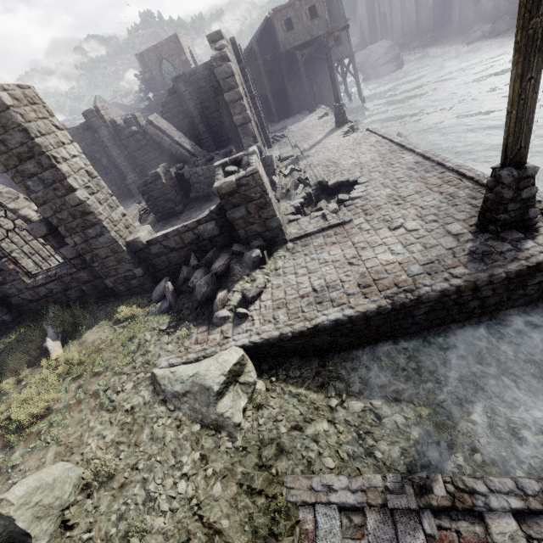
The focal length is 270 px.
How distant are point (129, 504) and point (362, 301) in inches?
197

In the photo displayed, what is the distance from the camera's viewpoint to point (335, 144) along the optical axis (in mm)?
14875

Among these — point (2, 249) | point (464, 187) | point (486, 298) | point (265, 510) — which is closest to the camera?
point (265, 510)

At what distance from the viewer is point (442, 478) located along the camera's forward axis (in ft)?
11.4

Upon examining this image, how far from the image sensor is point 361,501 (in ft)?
11.7

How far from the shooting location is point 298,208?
1031cm

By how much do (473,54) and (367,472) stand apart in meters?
41.3

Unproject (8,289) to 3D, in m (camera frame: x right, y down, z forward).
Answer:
(-9.01, 0.62, 9.28)

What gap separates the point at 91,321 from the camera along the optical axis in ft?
26.5

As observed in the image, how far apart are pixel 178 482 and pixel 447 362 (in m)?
5.18

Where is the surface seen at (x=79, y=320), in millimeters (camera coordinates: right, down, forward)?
(-5734, 1456, 8102)

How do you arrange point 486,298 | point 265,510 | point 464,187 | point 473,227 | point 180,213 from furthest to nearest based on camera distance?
point 180,213 > point 464,187 > point 473,227 > point 486,298 > point 265,510

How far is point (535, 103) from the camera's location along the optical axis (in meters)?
4.48

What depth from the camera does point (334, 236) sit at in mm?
7824

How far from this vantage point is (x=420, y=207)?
292 inches

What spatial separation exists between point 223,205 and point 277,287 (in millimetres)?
2777

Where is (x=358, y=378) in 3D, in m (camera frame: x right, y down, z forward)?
(1.72, 2.12, 5.36)

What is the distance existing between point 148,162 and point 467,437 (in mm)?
23146

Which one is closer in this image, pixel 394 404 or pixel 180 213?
pixel 394 404

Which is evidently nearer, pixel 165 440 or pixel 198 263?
pixel 165 440

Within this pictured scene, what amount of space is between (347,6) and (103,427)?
9185cm

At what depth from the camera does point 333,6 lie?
26375mm

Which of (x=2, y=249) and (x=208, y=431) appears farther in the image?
(x=2, y=249)
